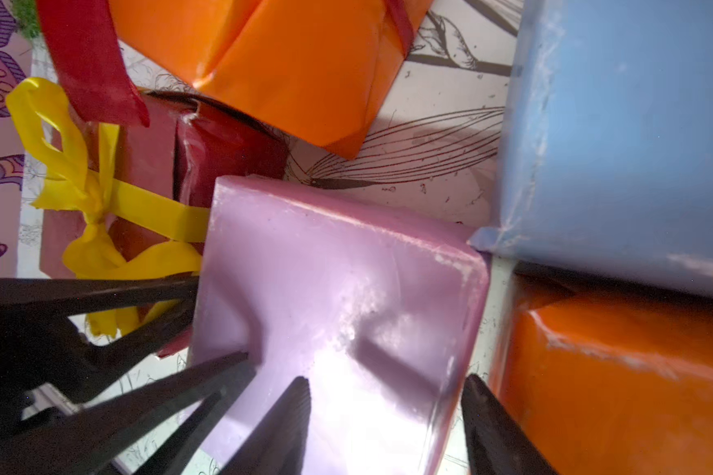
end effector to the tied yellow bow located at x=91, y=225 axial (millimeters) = 78
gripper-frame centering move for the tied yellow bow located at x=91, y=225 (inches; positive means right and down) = [-6.6, -0.9]
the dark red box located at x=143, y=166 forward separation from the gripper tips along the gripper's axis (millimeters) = 90
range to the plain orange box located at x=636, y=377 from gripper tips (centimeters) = 7.3
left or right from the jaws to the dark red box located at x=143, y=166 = left
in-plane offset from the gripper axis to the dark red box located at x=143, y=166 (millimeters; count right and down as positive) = [-137, -51]
